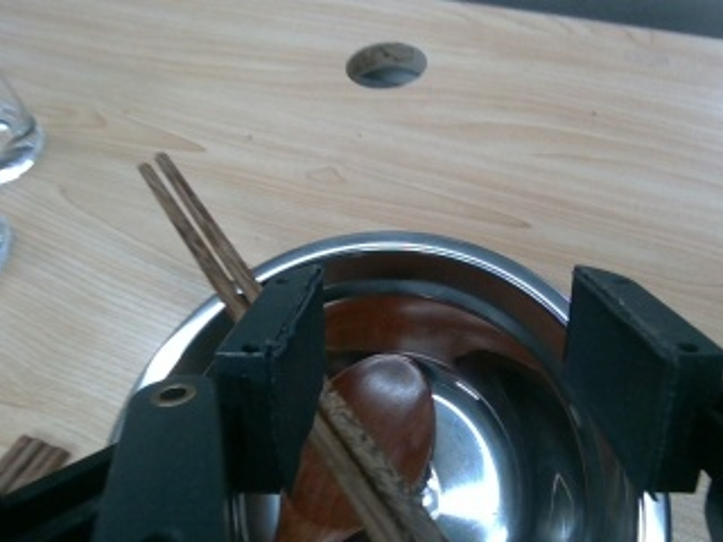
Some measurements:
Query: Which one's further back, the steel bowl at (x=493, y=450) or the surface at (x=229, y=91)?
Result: I'd go with the surface at (x=229, y=91).
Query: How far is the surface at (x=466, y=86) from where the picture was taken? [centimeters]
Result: Roughly 27.9 cm from the viewpoint.
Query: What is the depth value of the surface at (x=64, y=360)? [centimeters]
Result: Depth: 20.7 cm.
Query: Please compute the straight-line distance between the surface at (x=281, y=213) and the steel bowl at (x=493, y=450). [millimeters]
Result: Roughly 145 mm.
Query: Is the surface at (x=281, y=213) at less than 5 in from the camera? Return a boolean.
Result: False
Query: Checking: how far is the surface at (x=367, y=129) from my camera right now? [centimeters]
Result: Estimated at 26.8 cm.
